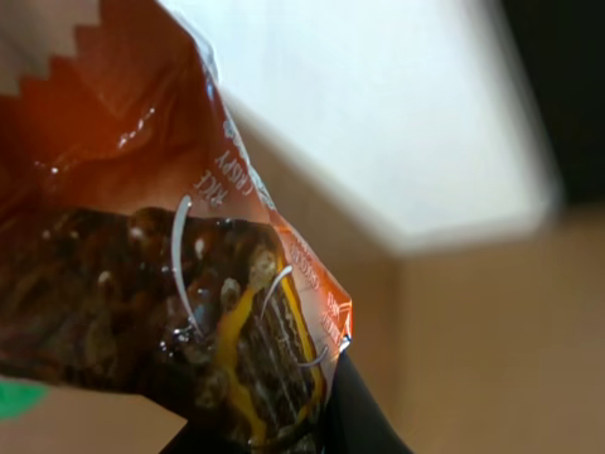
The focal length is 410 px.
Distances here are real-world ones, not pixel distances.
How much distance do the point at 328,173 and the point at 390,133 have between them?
155 millimetres

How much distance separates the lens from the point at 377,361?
837 millimetres

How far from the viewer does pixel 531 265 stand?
0.847 m

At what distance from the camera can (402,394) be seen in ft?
2.949

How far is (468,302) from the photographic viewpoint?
0.909 m

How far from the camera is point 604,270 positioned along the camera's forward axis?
74.7 centimetres

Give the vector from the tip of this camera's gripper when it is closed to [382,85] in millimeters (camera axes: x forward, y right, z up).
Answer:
(497, 117, 239)

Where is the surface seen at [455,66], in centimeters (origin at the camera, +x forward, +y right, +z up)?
(55.3, 20.8, 21.8)

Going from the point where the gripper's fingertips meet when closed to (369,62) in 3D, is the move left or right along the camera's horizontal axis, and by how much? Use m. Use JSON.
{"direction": "right", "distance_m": 0.092}

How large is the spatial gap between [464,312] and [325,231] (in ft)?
1.270

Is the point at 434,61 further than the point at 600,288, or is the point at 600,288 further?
the point at 600,288

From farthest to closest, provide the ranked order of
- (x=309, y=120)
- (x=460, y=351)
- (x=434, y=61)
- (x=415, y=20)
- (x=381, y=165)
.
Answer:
(x=460, y=351)
(x=381, y=165)
(x=309, y=120)
(x=434, y=61)
(x=415, y=20)

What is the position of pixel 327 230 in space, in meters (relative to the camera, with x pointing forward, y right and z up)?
(0.768, 0.046, -0.006)

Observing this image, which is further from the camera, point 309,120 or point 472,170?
point 472,170

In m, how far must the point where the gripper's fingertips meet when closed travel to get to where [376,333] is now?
0.795

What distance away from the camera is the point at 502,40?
20.00 inches

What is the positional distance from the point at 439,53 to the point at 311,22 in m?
0.173

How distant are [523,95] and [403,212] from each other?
431 millimetres

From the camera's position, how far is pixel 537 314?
79.5cm

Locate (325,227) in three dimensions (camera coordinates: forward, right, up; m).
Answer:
(0.769, 0.044, -0.001)

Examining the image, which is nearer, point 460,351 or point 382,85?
point 382,85

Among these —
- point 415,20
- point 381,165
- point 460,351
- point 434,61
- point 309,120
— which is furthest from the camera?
point 460,351

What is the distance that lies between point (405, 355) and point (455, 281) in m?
0.205

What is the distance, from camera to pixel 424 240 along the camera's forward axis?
40.56 inches

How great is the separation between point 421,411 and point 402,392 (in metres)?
0.053

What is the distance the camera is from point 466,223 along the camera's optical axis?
0.992 m

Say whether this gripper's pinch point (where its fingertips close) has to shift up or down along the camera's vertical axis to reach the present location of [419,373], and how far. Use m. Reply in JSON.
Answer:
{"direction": "down", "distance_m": 0.293}
